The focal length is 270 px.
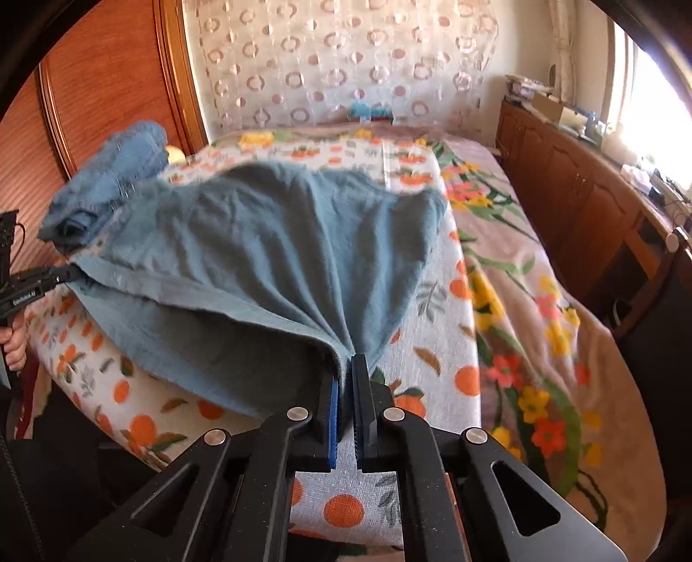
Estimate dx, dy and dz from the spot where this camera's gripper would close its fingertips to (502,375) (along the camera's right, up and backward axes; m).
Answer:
(0.302, -0.117, -0.307)

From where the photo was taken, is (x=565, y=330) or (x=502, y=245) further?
(x=502, y=245)

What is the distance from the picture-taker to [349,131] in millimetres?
1263

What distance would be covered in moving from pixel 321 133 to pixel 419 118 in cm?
97.1

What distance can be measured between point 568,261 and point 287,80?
2227 millimetres

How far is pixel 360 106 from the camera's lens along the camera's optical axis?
5.644 ft

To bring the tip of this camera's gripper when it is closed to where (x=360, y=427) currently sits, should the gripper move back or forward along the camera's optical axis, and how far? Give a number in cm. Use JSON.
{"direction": "back", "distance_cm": 5.3}

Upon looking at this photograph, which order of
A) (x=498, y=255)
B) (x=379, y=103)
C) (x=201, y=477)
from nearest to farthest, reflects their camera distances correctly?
1. (x=201, y=477)
2. (x=498, y=255)
3. (x=379, y=103)

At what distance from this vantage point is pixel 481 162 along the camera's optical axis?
3.475ft

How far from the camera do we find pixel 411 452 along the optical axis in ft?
0.200

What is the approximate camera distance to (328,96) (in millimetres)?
1696

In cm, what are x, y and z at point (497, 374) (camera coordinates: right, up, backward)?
(29.3, -15.1, -44.1)

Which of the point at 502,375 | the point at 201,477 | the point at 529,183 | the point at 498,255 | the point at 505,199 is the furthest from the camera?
the point at 529,183

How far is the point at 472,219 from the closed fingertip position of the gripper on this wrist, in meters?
0.772

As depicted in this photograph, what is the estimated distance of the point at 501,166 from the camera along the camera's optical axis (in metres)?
1.681

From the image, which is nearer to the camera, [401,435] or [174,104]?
[401,435]

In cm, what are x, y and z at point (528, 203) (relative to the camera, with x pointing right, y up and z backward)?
(120.3, 58.4, -138.7)

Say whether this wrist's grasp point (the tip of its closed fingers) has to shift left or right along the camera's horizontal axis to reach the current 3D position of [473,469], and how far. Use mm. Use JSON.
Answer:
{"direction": "right", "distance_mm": 33}

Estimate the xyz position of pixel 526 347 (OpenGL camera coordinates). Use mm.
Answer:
(376, -108, -457)

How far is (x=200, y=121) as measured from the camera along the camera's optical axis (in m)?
1.752

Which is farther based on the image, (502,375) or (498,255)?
(498,255)

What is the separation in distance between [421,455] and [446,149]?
1.401 metres

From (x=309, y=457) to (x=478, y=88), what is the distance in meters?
2.333

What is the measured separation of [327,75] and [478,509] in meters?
2.272

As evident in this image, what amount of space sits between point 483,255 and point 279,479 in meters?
0.712

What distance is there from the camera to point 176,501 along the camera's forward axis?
44mm

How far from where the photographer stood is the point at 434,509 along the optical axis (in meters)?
0.042
